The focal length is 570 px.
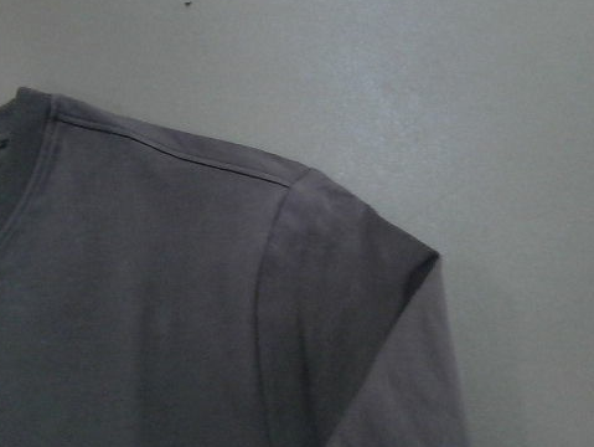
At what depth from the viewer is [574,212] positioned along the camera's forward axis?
0.844 ft

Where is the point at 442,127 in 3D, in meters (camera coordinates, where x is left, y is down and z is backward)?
(-0.069, -0.046, -0.276)

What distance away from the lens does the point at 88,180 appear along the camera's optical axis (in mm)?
276

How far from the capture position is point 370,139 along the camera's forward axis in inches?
10.87

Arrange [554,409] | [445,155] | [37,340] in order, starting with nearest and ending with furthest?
[554,409] < [37,340] < [445,155]

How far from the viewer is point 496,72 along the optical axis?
0.937 ft

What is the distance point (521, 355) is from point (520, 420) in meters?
0.025

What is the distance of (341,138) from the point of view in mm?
277

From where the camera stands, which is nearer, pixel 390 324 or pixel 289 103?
pixel 390 324

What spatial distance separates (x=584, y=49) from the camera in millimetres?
288

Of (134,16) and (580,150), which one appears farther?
(134,16)

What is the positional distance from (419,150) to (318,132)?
0.161 ft

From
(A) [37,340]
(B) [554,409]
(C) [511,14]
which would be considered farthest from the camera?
(C) [511,14]

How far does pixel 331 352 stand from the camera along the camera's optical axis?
0.785ft

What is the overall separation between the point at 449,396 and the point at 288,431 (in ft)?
0.215

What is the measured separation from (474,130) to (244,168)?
0.110 metres

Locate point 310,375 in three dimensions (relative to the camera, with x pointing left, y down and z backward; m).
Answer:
(-0.006, 0.063, -0.236)

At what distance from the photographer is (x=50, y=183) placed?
277mm

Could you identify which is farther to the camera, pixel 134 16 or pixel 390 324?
pixel 134 16

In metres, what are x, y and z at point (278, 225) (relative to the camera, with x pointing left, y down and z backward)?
(0.009, 0.001, -0.262)

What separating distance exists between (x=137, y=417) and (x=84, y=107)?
15.5 cm

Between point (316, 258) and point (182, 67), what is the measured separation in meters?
0.126

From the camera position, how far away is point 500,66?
0.941 feet
